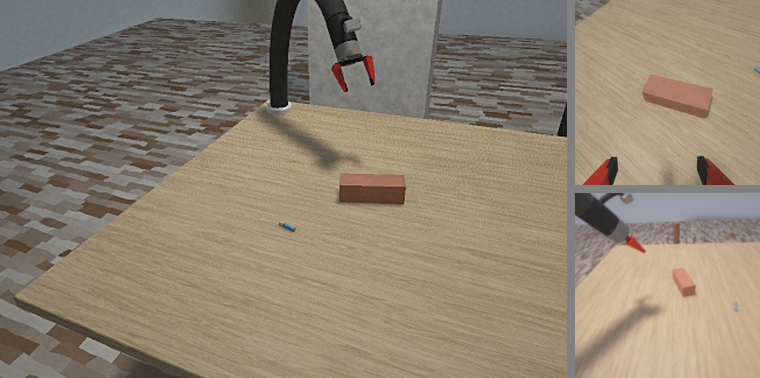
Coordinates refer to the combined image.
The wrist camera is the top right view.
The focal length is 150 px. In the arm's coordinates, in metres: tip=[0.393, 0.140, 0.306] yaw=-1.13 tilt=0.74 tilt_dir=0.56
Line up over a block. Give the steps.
Block: at (678, 95)
Spot straight below the gripper: (668, 174)
Error right in the image ≈ 0.032 m
Error up in the image ≈ 0.157 m
Image right, in the arm's axes = (cos(yaw), sin(yaw)) = (cos(-1.13), sin(-1.13)) = (0.427, -0.904)
Image up, in the arm's axes = (-sin(yaw), cos(yaw)) = (0.904, 0.427)
Move = error right × image right + error up × image up = 0.032 × (0.427, -0.904) + 0.157 × (0.904, 0.427) = (0.156, 0.038) m
Goal = tip + move = (0.393, 0.140) + (0.156, 0.038) = (0.549, 0.178) m
Length of the move = √(0.156² + 0.038²) = 0.161 m
Lined up before the move (within 0.02 m)? 0.161 ≥ 0.02, so no
